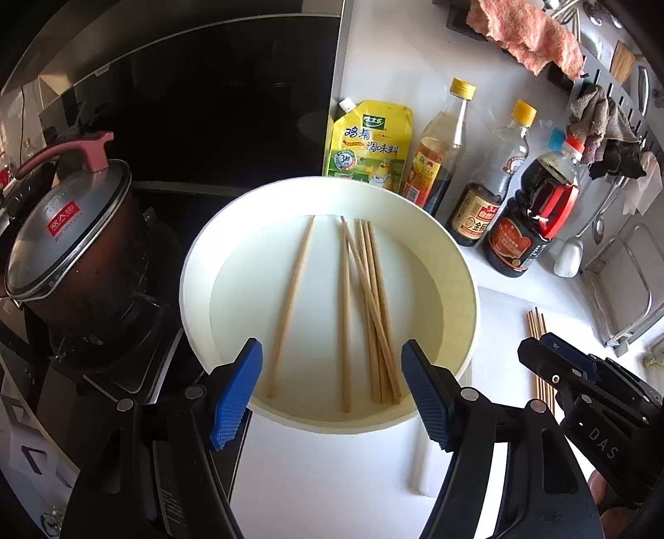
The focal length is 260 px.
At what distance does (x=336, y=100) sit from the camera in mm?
301

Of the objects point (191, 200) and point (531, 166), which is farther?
point (191, 200)

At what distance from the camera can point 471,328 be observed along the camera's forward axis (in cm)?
20.7

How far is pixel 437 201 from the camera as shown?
13.97 inches

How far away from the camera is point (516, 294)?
34.0 centimetres

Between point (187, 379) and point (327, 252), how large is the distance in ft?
0.71

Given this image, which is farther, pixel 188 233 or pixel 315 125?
pixel 188 233

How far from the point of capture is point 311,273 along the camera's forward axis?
28.6cm

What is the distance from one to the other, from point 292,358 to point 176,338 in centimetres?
13.8

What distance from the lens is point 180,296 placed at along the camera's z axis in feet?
0.60

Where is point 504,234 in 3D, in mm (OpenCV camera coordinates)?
(271, -67, 331)

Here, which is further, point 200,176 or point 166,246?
point 200,176

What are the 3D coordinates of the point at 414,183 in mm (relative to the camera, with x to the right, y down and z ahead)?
(120, -138, 341)

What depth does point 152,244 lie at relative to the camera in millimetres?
260

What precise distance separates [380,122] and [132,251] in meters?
0.38

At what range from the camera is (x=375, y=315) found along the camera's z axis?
250 millimetres

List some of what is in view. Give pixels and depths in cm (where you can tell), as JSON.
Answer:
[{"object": "white round bowl", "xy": [199, 257], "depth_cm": 22.7}, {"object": "metal rack", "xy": [623, 286]}, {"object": "lidded pot", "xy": [62, 249]}]

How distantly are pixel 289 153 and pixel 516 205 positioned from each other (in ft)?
1.15
